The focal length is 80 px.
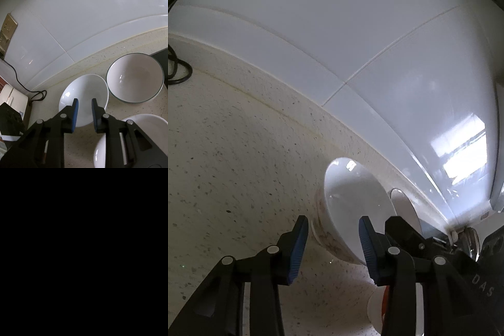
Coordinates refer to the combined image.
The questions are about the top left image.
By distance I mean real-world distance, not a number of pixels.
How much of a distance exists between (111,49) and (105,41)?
3.9 cm

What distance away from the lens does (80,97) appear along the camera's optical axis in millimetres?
215

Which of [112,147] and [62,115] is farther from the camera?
[62,115]

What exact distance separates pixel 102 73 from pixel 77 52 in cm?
12.6

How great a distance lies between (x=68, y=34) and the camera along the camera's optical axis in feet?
0.75

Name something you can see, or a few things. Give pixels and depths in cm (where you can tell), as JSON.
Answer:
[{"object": "dark-rimmed bowl", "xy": [135, 79]}, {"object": "speckled counter", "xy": [125, 111], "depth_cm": 15.3}, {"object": "white tiled wall", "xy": [84, 32], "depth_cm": 22.5}, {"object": "plain white bowl", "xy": [84, 90], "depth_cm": 21.2}, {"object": "black cable", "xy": [19, 82]}, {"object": "white appliance", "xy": [10, 98]}]

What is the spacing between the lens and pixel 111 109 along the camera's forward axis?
0.17 metres

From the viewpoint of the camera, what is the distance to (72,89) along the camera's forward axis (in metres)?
0.21

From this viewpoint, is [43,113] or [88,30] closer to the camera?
[88,30]

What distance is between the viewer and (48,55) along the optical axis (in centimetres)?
28.3

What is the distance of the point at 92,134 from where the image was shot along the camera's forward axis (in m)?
0.15

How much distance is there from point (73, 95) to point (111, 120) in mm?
153

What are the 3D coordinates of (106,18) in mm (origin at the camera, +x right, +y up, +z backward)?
(74, 214, -183)

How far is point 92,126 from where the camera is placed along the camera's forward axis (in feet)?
0.54

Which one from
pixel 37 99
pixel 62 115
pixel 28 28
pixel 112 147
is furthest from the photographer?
pixel 37 99

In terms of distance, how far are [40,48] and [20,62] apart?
15.5 cm

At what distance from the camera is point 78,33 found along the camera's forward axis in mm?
227

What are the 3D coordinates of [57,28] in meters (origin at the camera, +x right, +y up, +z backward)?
(-0.090, 0.186, -0.208)
